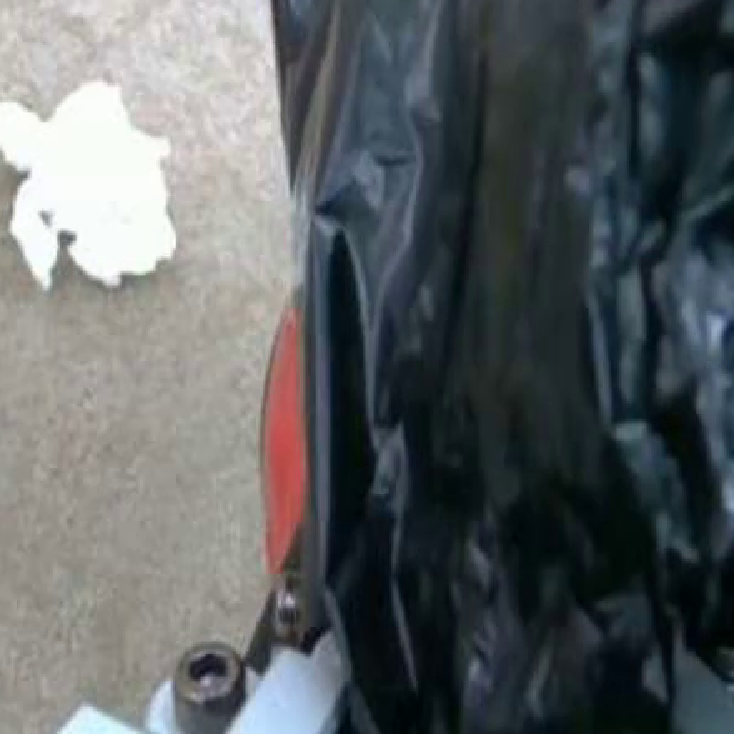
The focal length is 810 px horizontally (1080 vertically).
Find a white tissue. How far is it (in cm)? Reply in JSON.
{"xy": [95, 188], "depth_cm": 39.2}
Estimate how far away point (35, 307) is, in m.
0.382
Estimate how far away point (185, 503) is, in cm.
39.3
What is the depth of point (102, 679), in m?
0.349
